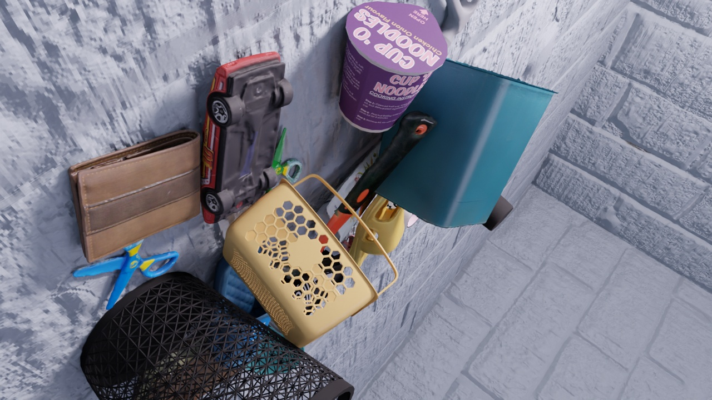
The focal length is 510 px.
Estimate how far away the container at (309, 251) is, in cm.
63.8
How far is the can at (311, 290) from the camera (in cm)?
87.2
